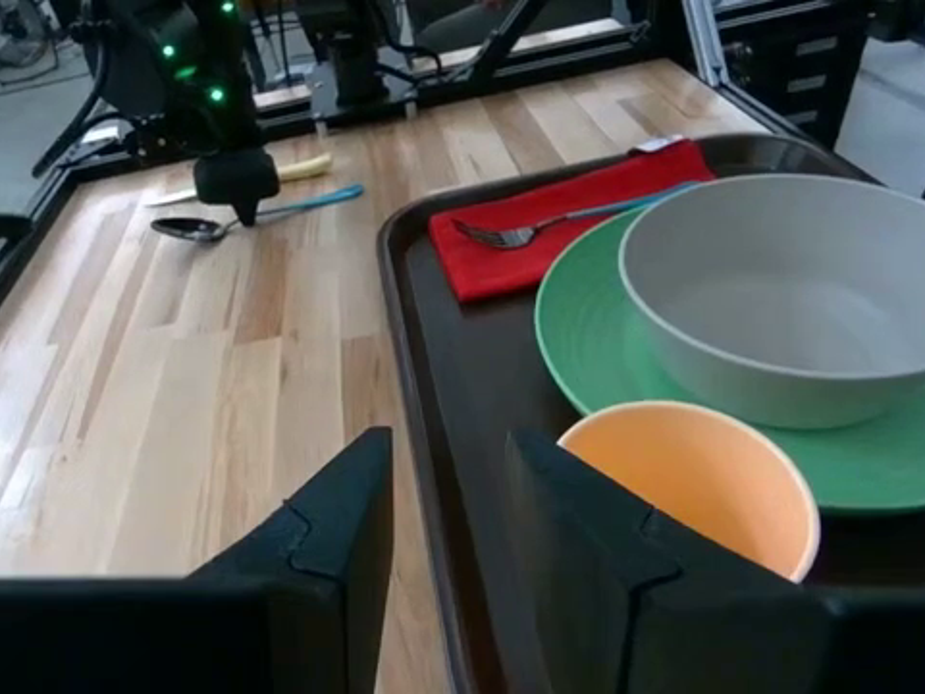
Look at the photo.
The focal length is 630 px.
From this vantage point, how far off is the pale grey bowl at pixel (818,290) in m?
~0.372 m.

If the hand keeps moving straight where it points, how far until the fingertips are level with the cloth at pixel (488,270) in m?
~0.363 m.

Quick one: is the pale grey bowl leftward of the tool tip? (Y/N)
N.

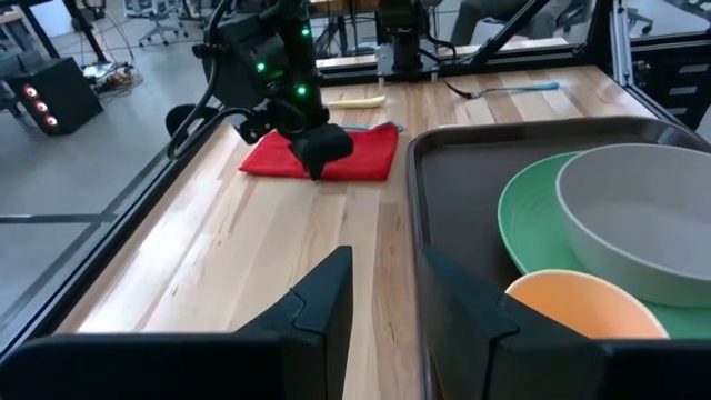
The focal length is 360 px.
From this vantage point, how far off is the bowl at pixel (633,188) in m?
~0.364 m.

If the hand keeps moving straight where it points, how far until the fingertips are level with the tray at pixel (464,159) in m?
~0.396 m.

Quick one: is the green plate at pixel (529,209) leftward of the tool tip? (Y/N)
N.

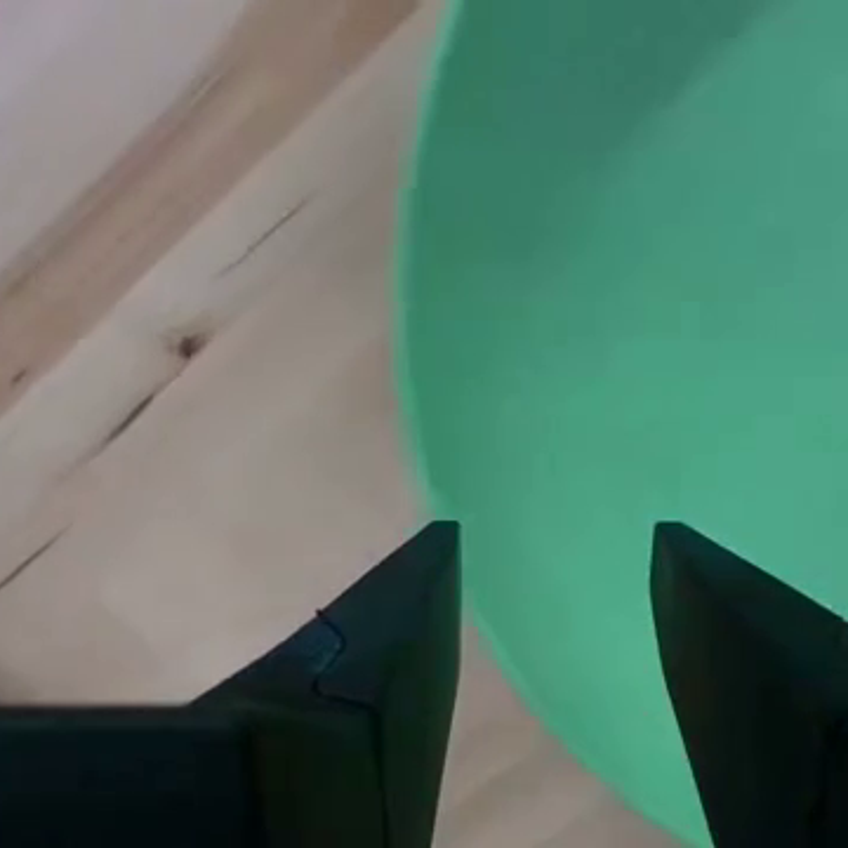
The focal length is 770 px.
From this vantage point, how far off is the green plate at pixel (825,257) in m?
~0.152 m.

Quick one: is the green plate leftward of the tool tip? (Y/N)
N.

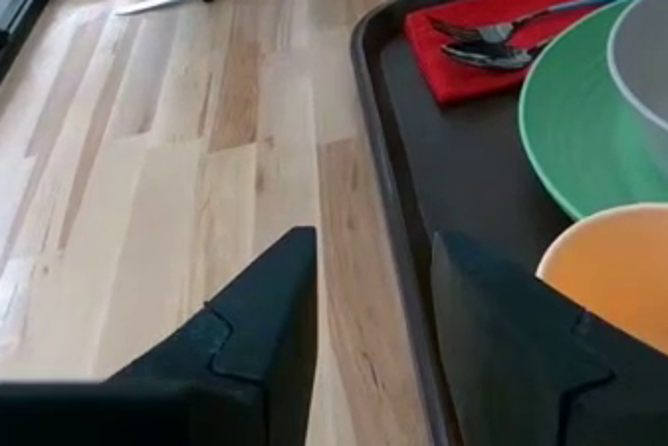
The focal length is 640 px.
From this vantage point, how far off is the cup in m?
~0.242 m.

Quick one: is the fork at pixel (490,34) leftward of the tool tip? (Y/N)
N.

